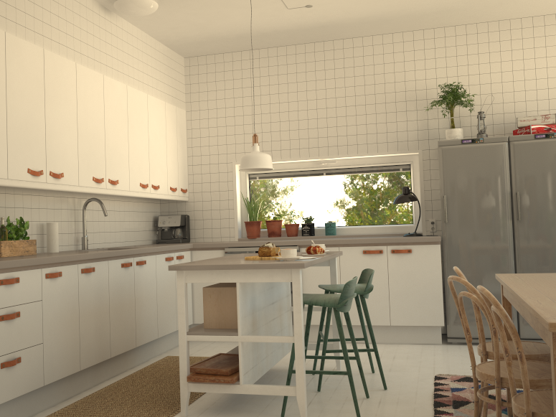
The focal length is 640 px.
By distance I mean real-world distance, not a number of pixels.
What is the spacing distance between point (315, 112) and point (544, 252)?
8.10 ft

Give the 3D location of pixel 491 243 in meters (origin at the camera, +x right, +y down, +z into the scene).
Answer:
(1.80, 0.30, 5.46)

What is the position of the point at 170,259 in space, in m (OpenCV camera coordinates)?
(-0.94, 0.45, 5.55)

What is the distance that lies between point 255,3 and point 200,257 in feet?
7.78

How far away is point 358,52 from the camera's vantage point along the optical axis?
6.28m

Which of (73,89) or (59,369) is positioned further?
(73,89)

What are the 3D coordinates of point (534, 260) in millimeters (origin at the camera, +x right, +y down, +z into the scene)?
(2121, 426, 5378)

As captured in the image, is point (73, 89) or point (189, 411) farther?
point (73, 89)

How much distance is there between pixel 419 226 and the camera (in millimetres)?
6252

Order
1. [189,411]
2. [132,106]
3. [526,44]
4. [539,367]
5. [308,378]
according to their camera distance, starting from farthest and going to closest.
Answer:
1. [526,44]
2. [132,106]
3. [308,378]
4. [189,411]
5. [539,367]

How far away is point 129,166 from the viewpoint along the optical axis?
17.7 feet

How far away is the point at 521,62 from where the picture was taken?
233 inches

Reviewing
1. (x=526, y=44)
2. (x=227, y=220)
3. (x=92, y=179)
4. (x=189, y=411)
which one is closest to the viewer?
(x=189, y=411)

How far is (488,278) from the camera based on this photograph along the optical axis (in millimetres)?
5461

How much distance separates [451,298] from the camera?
18.2 ft

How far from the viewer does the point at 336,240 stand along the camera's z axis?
5708mm

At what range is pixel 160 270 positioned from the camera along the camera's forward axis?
5378 mm

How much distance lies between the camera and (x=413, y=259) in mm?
5573

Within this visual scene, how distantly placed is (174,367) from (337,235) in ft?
7.55

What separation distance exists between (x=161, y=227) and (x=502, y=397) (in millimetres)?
3793

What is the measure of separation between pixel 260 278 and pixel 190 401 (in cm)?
100

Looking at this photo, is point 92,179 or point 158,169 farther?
point 158,169

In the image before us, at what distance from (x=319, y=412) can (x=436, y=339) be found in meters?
2.22
